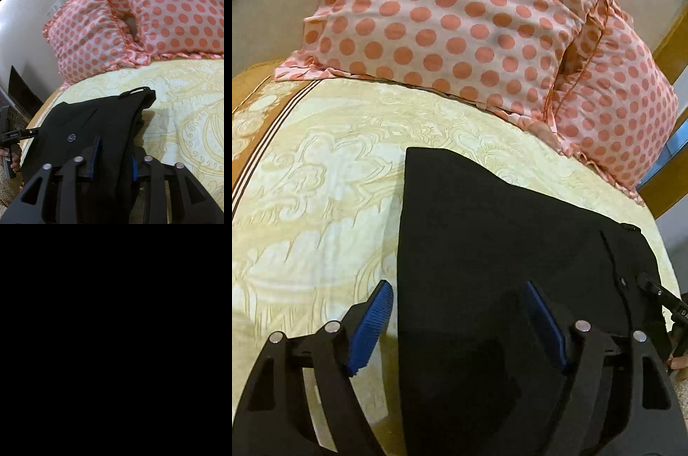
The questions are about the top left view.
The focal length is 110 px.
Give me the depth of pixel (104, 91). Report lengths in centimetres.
29.3 centimetres
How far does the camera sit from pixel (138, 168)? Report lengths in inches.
2.8 inches
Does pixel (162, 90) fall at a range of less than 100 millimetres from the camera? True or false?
false
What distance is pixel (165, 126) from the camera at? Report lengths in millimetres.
135 millimetres
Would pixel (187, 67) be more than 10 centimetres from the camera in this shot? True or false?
true
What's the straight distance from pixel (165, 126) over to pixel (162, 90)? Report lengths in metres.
0.081 metres
